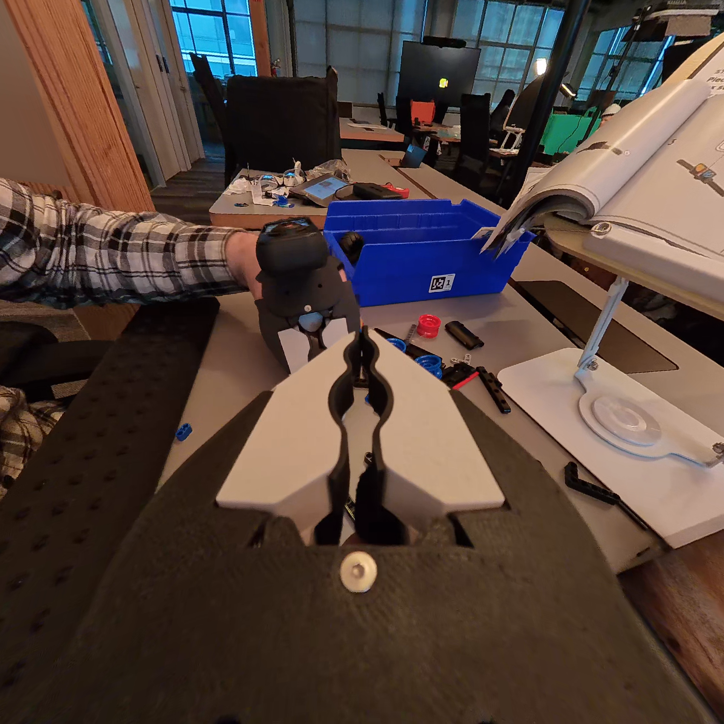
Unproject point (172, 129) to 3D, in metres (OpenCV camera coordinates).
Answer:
(-2.542, -3.124, 4.076)

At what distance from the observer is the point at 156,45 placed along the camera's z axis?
3661mm

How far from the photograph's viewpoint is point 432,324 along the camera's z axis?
428mm

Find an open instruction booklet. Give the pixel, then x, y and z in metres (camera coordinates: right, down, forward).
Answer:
(626,164), at (0.214, -0.160, 0.246)

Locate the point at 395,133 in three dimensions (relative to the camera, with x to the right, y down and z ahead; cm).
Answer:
(18.5, -125.0, 166.1)

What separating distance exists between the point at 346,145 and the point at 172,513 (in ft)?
6.648

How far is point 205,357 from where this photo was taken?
14.50 inches

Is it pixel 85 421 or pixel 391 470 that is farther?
pixel 85 421

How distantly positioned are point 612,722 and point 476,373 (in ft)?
1.146

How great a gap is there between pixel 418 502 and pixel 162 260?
39.2 centimetres

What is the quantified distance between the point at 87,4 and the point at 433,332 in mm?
4834

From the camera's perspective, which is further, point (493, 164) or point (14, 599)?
point (493, 164)

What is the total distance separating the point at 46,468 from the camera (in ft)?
0.766

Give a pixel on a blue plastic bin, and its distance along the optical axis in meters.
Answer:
(423,250), 0.427 meters

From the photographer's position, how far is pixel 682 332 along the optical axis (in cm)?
167.1

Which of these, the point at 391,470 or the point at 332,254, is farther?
the point at 332,254

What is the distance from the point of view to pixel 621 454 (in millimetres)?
293

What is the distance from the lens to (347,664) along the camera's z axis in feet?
0.132

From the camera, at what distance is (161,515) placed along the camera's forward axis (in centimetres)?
6.1
